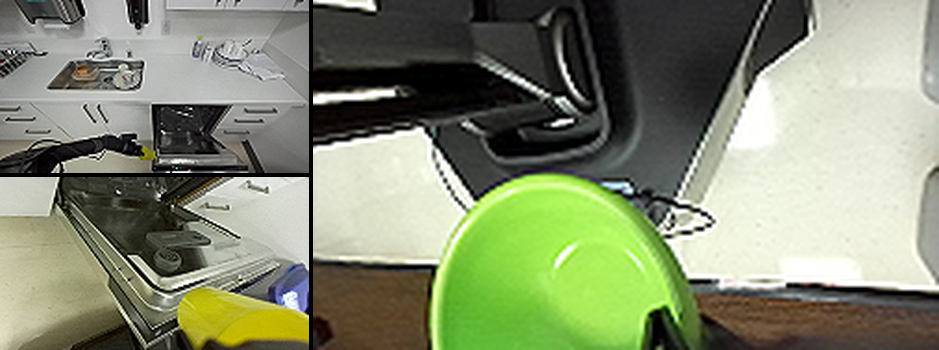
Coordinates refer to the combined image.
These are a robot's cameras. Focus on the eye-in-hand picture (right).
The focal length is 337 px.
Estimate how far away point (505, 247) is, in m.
0.171
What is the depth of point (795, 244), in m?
0.704
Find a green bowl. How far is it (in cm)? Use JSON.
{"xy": [557, 273], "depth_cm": 18.1}
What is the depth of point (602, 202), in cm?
15.3
